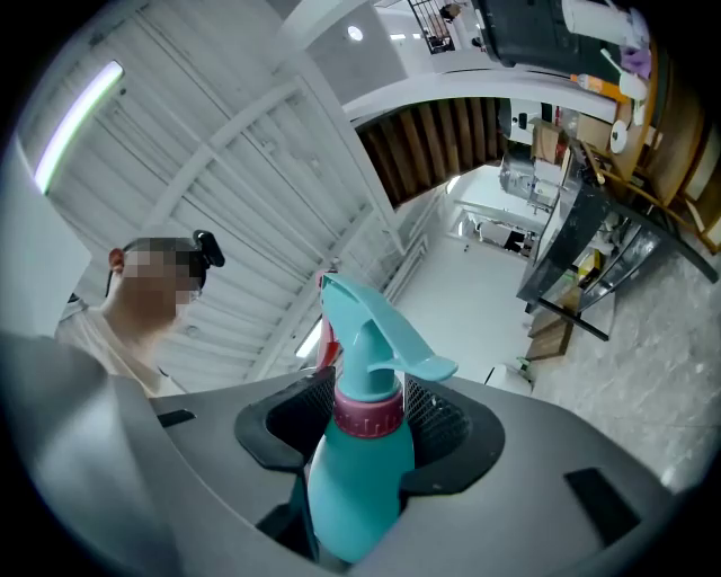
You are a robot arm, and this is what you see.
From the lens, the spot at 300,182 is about 1.54 m away.
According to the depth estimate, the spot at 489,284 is 2.64 m from the camera.
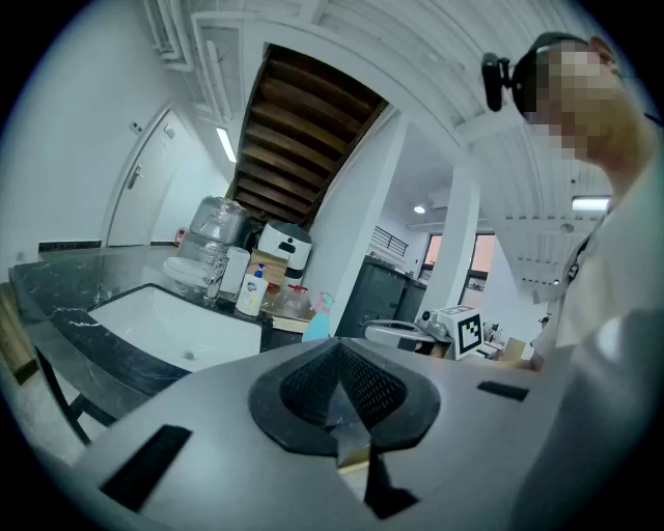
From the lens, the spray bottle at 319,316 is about 0.49 m away.
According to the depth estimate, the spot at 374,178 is 1.09 m from the camera.
